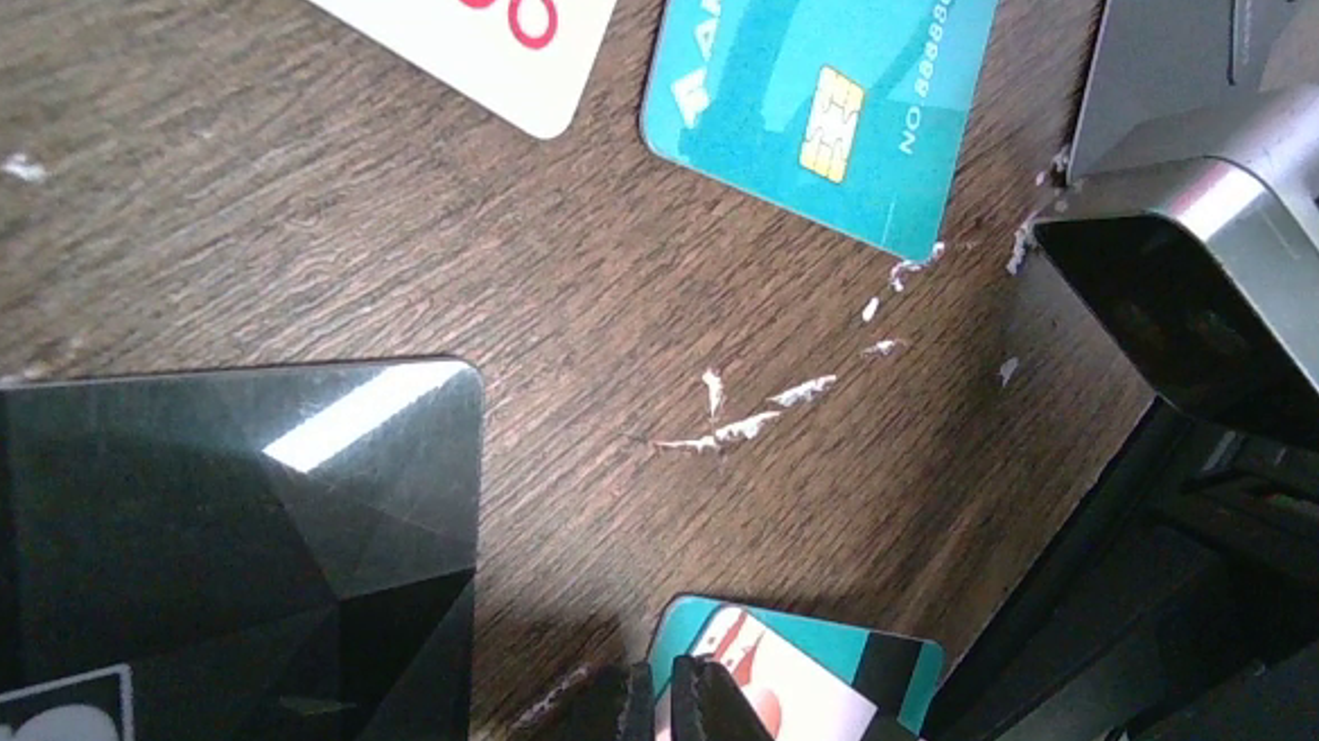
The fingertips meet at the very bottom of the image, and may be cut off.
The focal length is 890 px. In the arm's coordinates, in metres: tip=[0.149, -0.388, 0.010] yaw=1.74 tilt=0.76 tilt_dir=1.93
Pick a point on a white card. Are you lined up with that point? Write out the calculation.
White card: pixel (495, 3)
Going straight down, the gripper lands at: (645, 704)
Offset right in the image: about -0.014 m
Offset up in the image: about 0.070 m
Image right, in the arm's axes = (cos(yaw), sin(yaw)) = (cos(1.74), sin(1.74)) = (-0.168, 0.986)
Image up, in the arm's axes = (-sin(yaw), cos(yaw)) = (-0.986, -0.168)
Move = offset right * image right + offset up * image up = -0.014 * (-0.168, 0.986) + 0.070 * (-0.986, -0.168) = (-0.067, -0.026) m
Target = tip + move = (0.149, -0.388) + (-0.067, -0.026) = (0.082, -0.414) m
Distance to move = sqrt((-0.067)^2 + (-0.026)^2) = 0.072 m
Lined up (within 0.02 m)? 0.072 >= 0.02, so no
